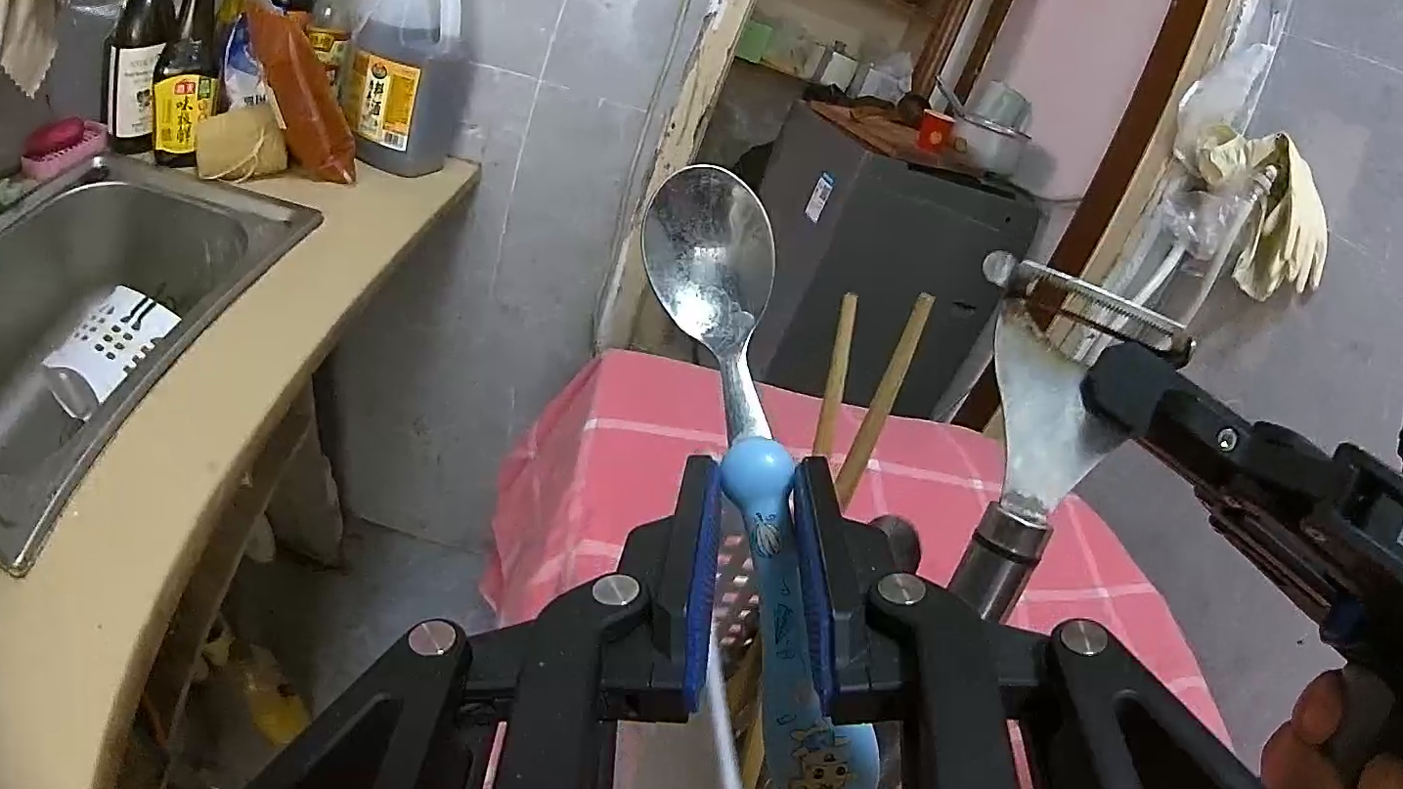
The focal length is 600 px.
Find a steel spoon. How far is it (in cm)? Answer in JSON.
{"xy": [711, 249], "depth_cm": 14.7}
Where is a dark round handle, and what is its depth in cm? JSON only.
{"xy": [1042, 411], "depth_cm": 13.7}
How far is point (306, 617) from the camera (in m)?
0.714
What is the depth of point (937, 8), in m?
1.798
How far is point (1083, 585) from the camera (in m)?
0.396
